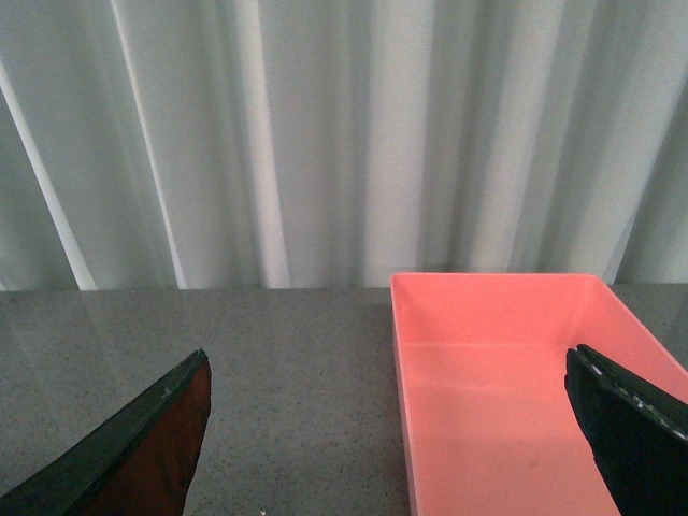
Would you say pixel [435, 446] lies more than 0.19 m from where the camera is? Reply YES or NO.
YES
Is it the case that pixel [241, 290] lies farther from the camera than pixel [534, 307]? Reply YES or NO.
YES
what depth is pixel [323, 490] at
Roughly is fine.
Maybe 0.38 m.
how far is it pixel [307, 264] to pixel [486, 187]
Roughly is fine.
Just about 0.29 m.
